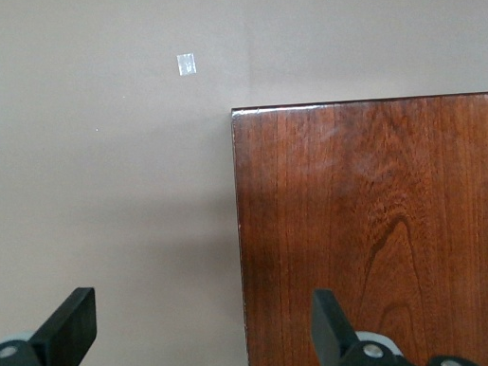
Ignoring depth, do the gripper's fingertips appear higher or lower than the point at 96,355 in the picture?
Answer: higher
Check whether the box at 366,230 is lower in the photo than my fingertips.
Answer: no
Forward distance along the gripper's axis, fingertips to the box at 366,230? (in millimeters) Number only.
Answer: 188
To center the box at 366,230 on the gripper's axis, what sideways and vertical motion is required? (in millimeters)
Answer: right 144, down 24
